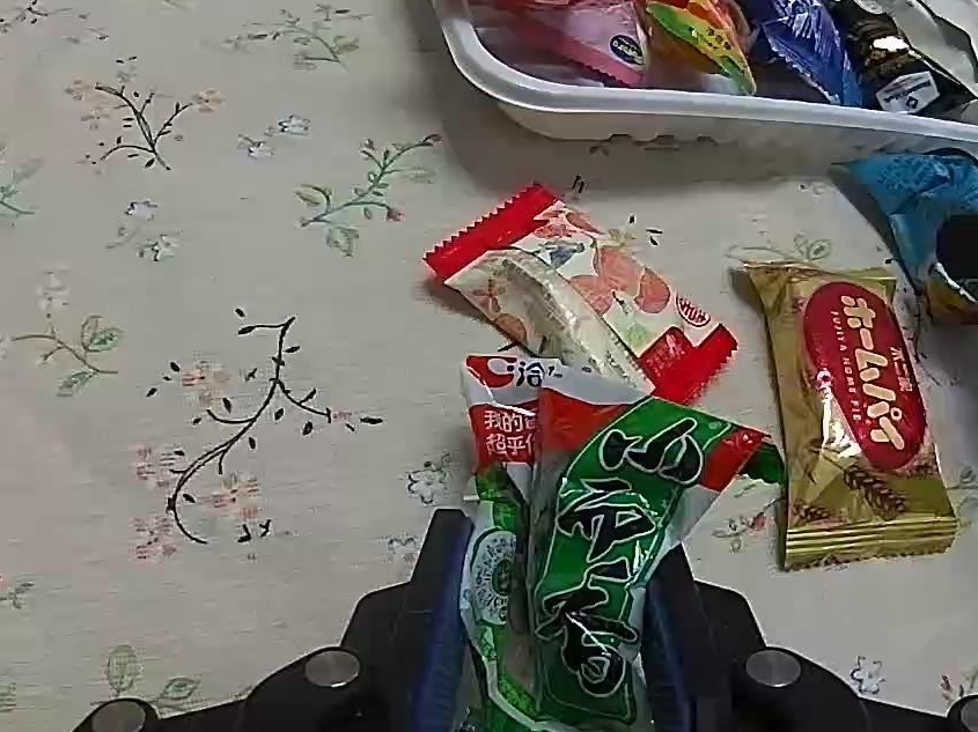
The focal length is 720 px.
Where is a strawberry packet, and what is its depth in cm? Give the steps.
Pixel: (536, 265)
Edges: (480, 218), (695, 395)
Span in the image = √((695 − 480)² + (395 − 218)²) = 278 px
Actual span ≈ 7.0 cm
Distance = focal length × actual span ÷ span in the image = 720 × 7.0 ÷ 278 = 18.1 cm
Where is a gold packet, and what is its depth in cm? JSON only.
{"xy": [863, 489], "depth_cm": 15.7}
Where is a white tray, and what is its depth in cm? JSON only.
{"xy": [722, 113], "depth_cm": 19.4}
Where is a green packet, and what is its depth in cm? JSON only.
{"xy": [594, 479], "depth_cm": 11.7}
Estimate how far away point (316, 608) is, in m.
0.13
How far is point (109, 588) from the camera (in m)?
0.12
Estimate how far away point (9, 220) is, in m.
0.16
